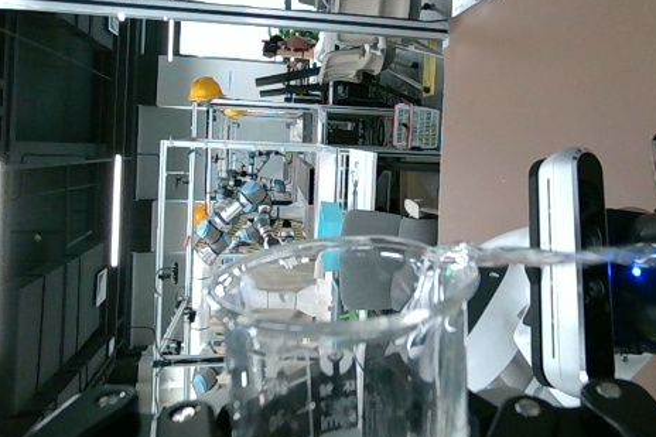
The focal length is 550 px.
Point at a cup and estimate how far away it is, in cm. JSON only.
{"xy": [349, 385], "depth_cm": 10.3}
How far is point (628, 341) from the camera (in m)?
0.263
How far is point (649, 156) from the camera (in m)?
0.663
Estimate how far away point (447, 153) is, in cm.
138.9
